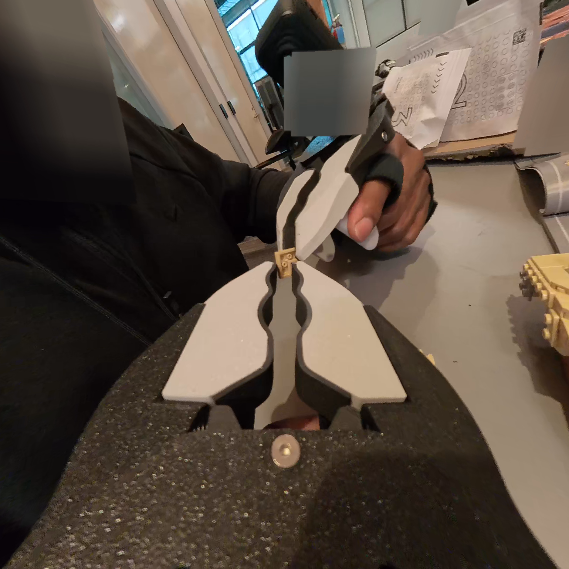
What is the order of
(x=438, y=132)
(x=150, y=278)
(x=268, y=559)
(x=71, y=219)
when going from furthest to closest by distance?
(x=438, y=132) → (x=150, y=278) → (x=71, y=219) → (x=268, y=559)

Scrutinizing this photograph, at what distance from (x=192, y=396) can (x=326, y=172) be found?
0.488ft

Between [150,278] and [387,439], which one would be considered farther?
[150,278]

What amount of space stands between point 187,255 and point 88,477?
251 mm

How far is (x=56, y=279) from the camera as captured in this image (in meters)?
0.17

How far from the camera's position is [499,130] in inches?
12.52

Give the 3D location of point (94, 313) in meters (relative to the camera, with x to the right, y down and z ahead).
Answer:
(-0.148, 0.022, 0.191)

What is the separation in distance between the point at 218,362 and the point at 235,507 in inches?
1.38

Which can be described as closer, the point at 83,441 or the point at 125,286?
the point at 83,441

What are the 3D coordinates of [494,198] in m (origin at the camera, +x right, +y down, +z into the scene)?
(0.214, -0.088, 0.247)

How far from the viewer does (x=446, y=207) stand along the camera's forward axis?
10.64 inches

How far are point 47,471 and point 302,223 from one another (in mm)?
216

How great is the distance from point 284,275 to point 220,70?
4070 millimetres

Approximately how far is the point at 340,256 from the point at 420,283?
0.331 feet

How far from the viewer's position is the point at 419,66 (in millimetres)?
351

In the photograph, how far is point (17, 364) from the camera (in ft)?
0.50

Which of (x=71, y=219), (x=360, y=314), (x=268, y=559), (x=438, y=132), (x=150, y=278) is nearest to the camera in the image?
(x=268, y=559)

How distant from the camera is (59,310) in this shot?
17.6cm

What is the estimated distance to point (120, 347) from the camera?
198mm

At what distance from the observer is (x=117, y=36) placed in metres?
1.93

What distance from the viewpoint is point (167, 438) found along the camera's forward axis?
0.181 ft

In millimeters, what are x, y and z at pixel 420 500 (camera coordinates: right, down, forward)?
(24, 38, 44)
